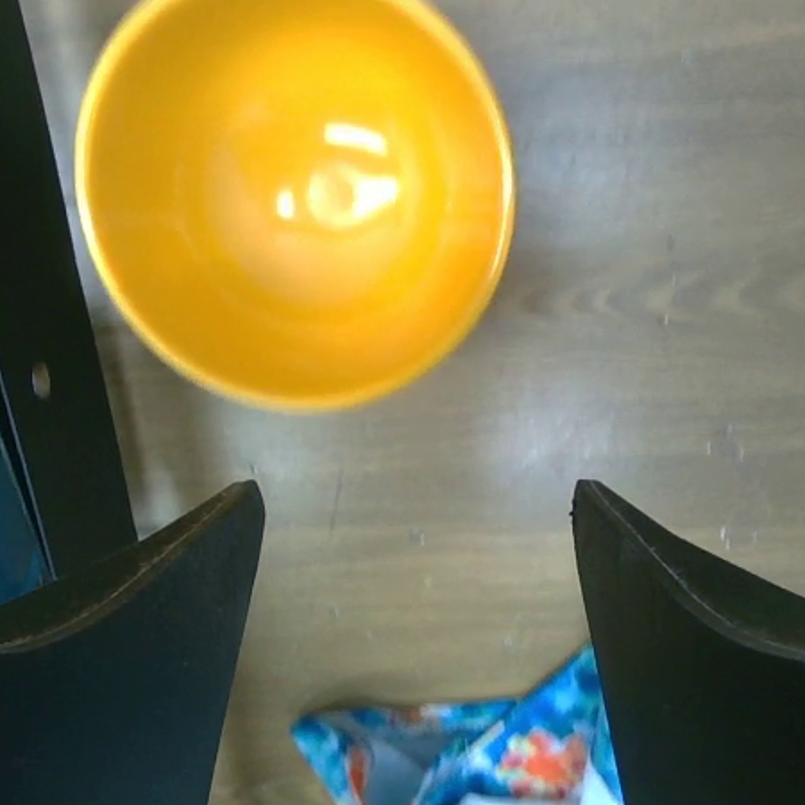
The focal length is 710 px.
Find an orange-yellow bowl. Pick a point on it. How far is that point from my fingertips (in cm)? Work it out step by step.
Where the fingertips would meet: pixel (414, 499), depth ≈ 14.9 cm
Orange-yellow bowl: pixel (297, 165), depth ≈ 21.2 cm
Ahead = object depth - fingertip depth = 21.2 - 14.9 = 6.3 cm
Right of the fingertips ≈ -3.8 cm
Down from the fingertips ≈ -9.3 cm
Total distance = sqrt(ahead^2 + right^2 + down^2) = sqrt(6.3^2 + (-3.8)^2 + (-9.3)^2) = 11.9 cm
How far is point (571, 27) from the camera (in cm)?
21.5
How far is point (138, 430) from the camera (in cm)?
26.0
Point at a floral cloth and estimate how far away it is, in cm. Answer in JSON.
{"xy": [396, 768], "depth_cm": 27.6}
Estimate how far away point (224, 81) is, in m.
0.191
